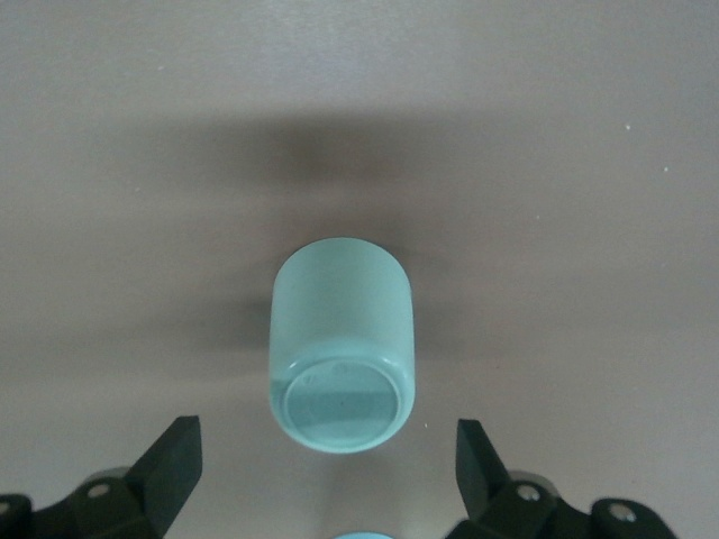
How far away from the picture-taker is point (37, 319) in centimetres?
23.5

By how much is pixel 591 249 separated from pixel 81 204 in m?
0.263

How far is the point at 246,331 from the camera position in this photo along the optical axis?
0.245m

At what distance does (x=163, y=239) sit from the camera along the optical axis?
0.220 metres

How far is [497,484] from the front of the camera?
0.113 metres

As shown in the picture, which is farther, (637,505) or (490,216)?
(490,216)

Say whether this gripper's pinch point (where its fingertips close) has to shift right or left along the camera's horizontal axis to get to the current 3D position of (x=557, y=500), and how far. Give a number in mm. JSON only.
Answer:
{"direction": "right", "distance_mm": 58}

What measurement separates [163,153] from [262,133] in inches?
1.88

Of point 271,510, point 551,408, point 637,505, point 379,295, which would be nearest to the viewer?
point 637,505

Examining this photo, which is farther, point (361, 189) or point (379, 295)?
point (361, 189)

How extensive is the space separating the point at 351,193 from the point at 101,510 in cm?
15.8

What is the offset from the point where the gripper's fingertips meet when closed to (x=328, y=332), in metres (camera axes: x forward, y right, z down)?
(-0.001, -0.002, -0.037)

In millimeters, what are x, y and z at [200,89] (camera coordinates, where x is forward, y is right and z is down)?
(192, -72, -81)

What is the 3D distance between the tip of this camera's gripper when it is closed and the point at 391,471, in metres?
0.154

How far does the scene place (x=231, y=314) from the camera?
24.0 centimetres

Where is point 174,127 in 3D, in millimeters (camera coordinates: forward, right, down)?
(198, -86, -66)

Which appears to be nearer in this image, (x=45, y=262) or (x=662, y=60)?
(x=662, y=60)

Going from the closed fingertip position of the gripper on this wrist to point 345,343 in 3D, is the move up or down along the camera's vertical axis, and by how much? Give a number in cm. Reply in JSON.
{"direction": "up", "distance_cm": 3.4}

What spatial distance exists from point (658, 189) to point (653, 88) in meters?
0.050

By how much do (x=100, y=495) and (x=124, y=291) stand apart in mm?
149

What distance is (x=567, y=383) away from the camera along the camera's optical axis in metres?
0.269

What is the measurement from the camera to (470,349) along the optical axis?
0.256 meters

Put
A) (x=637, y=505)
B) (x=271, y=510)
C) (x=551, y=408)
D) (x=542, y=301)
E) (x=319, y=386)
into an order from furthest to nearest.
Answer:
(x=271, y=510) > (x=551, y=408) > (x=542, y=301) > (x=319, y=386) > (x=637, y=505)

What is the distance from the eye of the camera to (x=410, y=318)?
20.5cm

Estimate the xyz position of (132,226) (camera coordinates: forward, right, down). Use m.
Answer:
(0.217, -0.115, -0.023)

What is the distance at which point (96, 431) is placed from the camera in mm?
269

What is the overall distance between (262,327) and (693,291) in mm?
246
